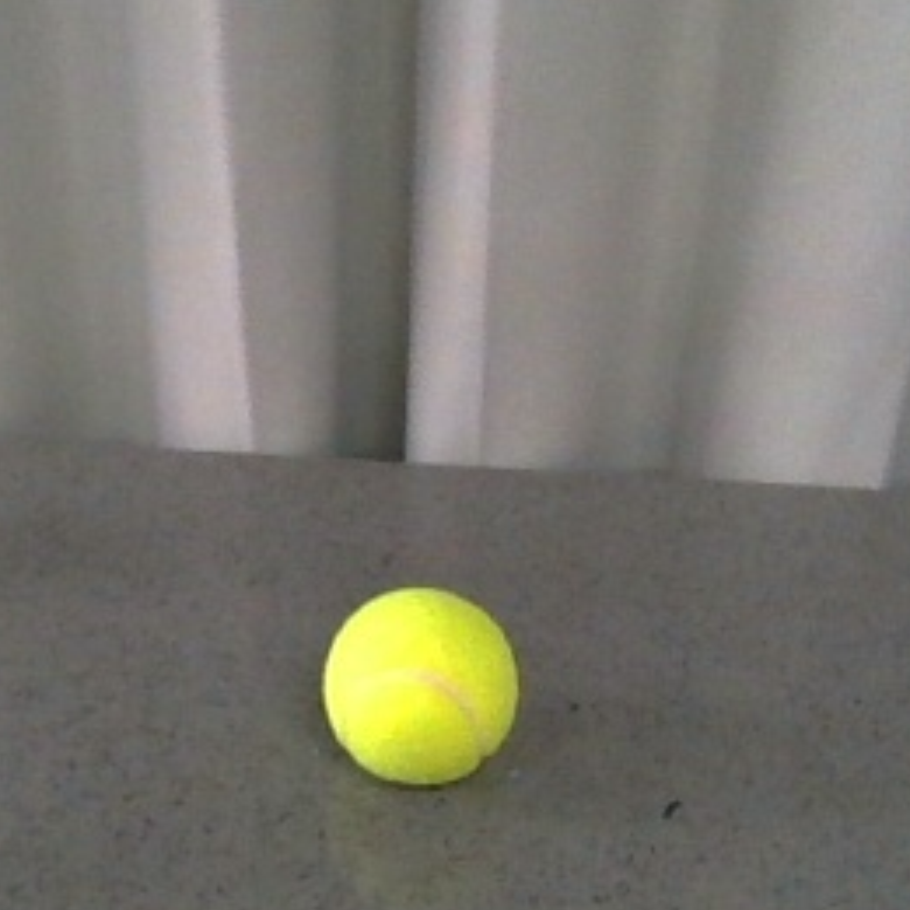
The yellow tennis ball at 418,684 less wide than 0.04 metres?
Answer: no
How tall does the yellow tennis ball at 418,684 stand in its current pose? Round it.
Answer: Its top is 0.06 metres up.
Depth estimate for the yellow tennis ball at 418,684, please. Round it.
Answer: It's roughly 0.46 metres from the lens.
